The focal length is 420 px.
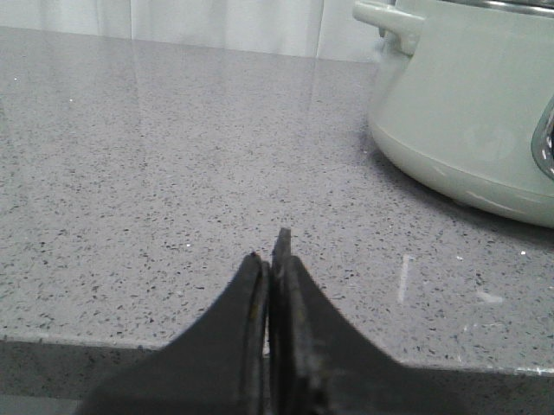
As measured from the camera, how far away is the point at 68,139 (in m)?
0.358

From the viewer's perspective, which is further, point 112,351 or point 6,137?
point 6,137

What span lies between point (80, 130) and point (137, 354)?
0.258 metres

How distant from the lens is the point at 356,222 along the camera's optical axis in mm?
281

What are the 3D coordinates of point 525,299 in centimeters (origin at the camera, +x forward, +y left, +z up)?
(22.6, -13.1, -5.9)

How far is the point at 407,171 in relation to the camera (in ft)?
1.048

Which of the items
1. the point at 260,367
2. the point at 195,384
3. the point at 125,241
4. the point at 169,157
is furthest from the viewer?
the point at 169,157

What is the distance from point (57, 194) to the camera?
0.280 m

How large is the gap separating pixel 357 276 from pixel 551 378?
9.5 centimetres

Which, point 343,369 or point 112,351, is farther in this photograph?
point 112,351

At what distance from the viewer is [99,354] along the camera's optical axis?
180mm

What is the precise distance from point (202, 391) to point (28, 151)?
336mm

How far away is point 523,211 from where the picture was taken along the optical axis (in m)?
0.267

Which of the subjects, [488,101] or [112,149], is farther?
[112,149]

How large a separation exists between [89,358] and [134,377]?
143 millimetres

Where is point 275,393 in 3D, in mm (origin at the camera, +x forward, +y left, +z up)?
(100, 0, -48)

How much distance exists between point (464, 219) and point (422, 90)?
0.093 m

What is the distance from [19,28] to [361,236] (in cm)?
76.9

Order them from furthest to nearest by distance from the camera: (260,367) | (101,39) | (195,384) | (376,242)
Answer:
(101,39), (376,242), (260,367), (195,384)

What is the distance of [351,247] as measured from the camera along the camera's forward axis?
0.835ft

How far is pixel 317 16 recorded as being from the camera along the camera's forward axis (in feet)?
2.387

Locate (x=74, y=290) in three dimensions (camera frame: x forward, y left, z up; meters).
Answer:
(0.205, 0.097, -0.049)

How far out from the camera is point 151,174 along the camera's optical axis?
0.316 metres
